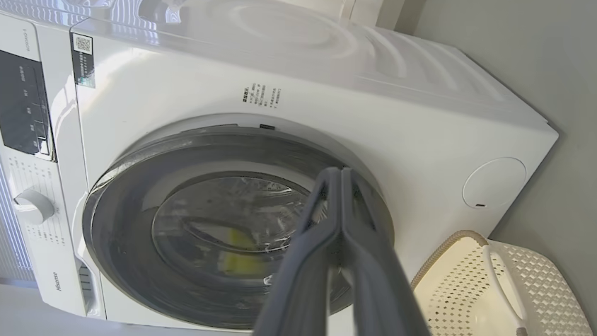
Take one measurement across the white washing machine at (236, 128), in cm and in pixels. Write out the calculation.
Real size ≈ 81.7 cm
Edges: (11, 192), (472, 62)
Apparent size = √((472 - 11)² + (192 - 62)²) = 479 px
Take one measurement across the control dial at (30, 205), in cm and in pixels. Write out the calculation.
Real size ≈ 5.1 cm
Edges: (21, 193), (43, 221)
Apparent size = √((43 - 21)² + (221 - 193)²) = 36 px
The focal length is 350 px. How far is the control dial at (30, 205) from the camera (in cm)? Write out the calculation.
Distance = focal length · real size / apparent size = 350 · 5.1 / 36 = 49.6 cm
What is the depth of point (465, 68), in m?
0.676
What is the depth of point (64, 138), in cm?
44.3
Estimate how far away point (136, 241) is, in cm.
51.8
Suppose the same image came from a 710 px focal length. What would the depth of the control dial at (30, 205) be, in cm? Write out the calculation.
Distance = focal length · real size / apparent size = 710 · 5.1 / 36 = 100.6 cm
